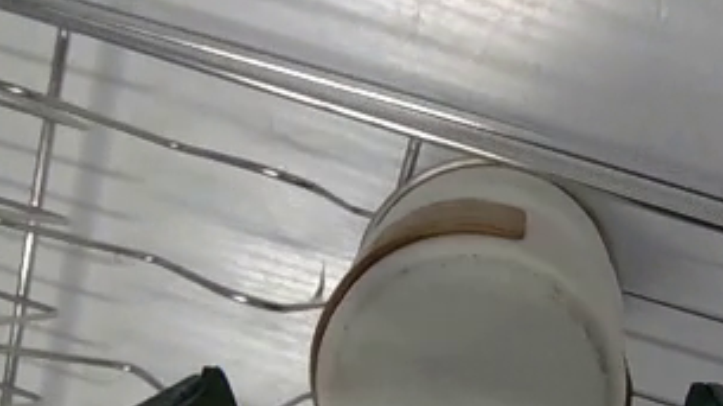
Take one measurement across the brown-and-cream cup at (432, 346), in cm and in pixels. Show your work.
True size ≈ 6.5 cm
Edges: (311, 346), (626, 346)
Apparent size = 626 − 311 = 315 px
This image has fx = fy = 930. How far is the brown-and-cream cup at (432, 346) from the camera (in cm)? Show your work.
Distance = focal length × true size / apparent size = 930 × 6.5 / 315 = 19.2 cm
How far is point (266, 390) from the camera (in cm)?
31.8
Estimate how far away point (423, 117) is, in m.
0.290
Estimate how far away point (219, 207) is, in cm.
30.4
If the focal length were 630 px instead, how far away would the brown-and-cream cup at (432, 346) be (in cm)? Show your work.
Distance = focal length × true size / apparent size = 630 × 6.5 / 315 = 13.0 cm
